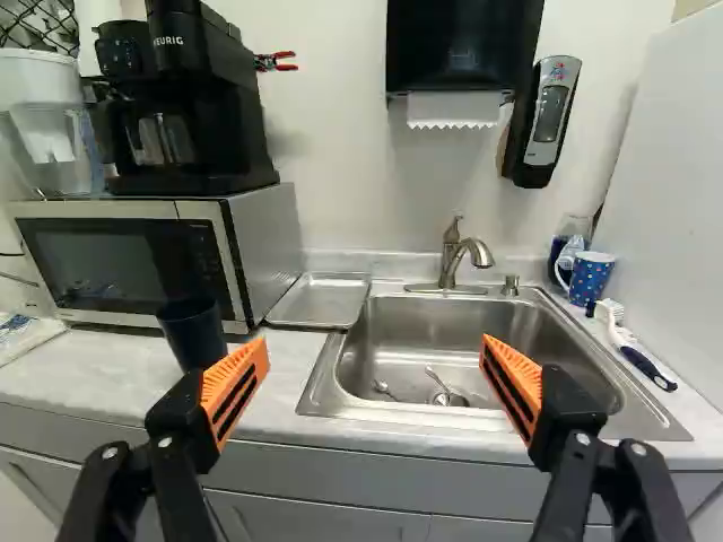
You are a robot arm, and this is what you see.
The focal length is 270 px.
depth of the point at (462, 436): 16.2 inches
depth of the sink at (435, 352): 33.9 inches
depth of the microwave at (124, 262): 21.8 inches
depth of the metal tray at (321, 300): 31.5 inches
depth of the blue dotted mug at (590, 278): 28.0 inches
